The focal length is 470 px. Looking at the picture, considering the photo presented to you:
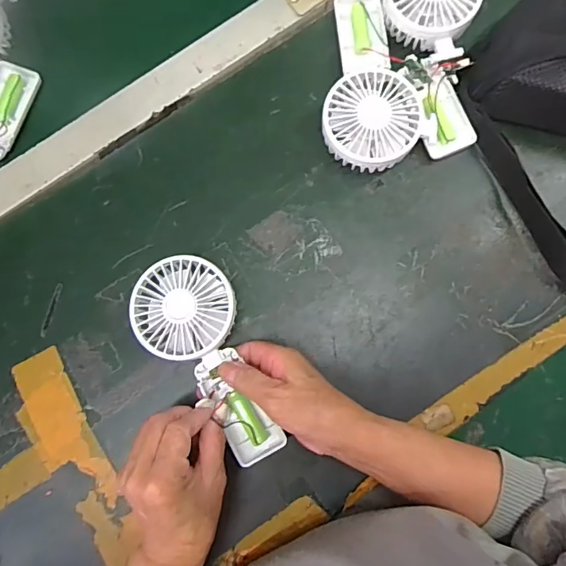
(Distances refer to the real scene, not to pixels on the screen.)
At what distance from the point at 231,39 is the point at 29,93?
20.7 cm

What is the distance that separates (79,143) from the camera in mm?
447

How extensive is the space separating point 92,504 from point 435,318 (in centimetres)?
34.8

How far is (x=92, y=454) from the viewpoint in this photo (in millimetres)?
416

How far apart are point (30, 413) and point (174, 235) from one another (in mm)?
206

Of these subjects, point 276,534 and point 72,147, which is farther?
point 72,147

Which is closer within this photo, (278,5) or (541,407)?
(278,5)

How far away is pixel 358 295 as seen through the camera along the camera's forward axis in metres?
0.433

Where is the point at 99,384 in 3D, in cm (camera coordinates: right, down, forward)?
(-16.7, 9.2, 42.5)

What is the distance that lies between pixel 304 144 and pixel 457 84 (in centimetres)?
15.5

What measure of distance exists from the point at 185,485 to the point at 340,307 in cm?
19.9

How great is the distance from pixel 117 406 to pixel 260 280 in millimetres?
172

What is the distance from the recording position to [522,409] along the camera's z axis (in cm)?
110.0

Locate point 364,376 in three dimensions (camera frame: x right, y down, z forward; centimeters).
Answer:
(7.3, 8.5, 42.2)

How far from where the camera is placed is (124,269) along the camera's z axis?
443mm

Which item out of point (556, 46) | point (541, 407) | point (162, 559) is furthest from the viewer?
point (541, 407)

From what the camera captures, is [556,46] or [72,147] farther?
[72,147]

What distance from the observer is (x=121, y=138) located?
0.455m

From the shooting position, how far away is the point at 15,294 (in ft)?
1.423

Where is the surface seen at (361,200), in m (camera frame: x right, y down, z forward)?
(0.075, -0.079, 0.448)

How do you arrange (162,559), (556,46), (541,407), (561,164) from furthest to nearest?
(541,407)
(561,164)
(556,46)
(162,559)

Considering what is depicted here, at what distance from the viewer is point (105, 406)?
0.423 m

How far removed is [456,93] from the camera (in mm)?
444
